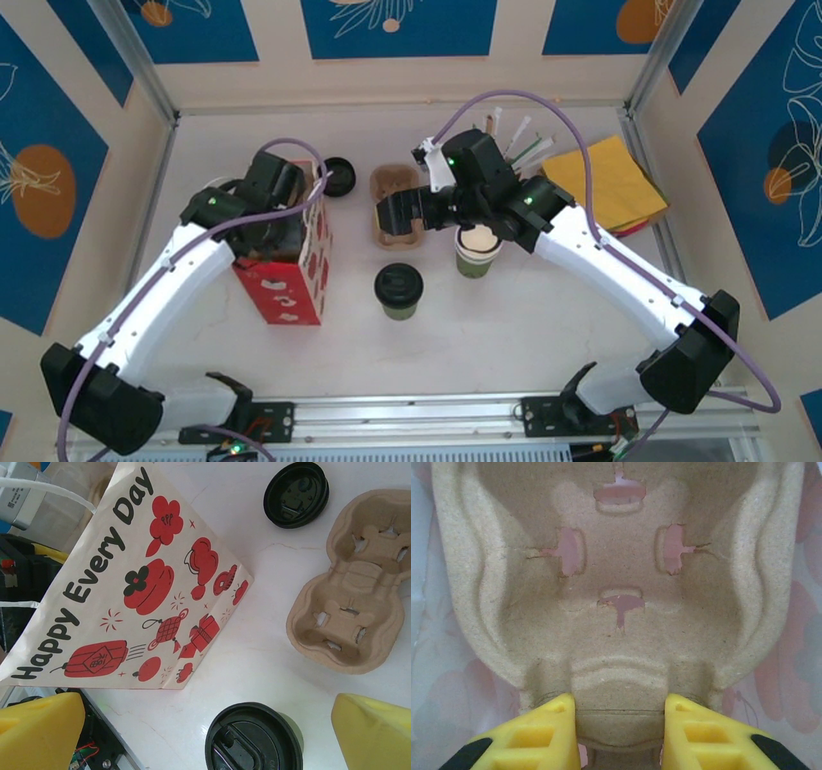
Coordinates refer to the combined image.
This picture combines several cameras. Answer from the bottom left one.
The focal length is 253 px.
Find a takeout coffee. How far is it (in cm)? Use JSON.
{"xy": [254, 742], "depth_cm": 21.4}
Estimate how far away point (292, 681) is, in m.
0.327
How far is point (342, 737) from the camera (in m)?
0.089
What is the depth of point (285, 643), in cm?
34.5
